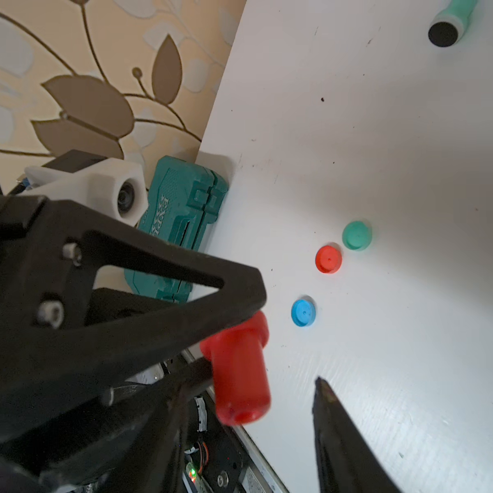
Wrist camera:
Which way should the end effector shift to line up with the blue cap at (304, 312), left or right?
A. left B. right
B
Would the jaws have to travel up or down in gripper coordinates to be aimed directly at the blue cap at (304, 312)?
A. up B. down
B
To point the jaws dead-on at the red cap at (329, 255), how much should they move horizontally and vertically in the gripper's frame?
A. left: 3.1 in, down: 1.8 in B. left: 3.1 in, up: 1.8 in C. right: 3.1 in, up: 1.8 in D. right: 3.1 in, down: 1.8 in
D
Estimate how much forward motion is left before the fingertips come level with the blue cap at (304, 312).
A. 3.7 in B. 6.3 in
B
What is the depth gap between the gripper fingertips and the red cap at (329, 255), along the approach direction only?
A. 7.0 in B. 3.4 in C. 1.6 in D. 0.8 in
A
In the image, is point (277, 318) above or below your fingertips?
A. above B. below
A
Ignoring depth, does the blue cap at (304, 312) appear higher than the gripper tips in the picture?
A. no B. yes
B
